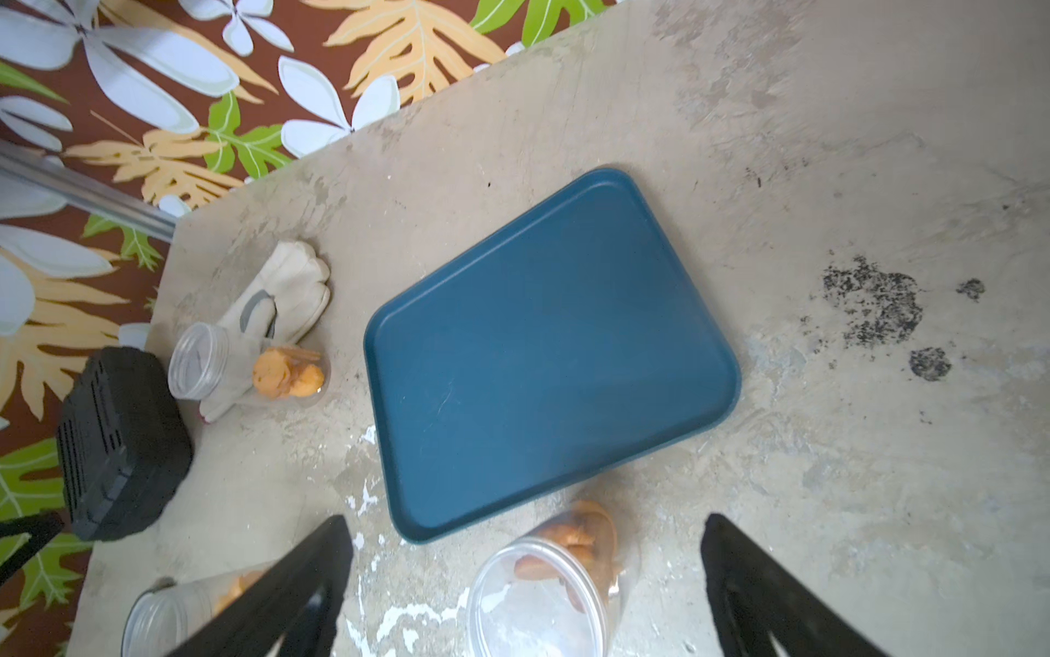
Q: In the picture, would the black case at (x=126, y=448) be moved right or left to get to the dark blue tray at (x=552, y=359)? Return JSON.
A: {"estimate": "right"}
Q: Is the jar at (x=544, y=603) found to the left or right of the black case at (x=126, y=448) in this wrist-cam image? Return JSON.
A: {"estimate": "right"}
Q: For the black case at (x=126, y=448) to reach the jar at (x=544, y=603), which depth direction relative to the camera is needed: farther or closer? Return JSON.
A: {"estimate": "closer"}
Q: Does the dark blue tray at (x=552, y=359) measure more than 42 cm in width? Return JSON.
A: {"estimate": false}
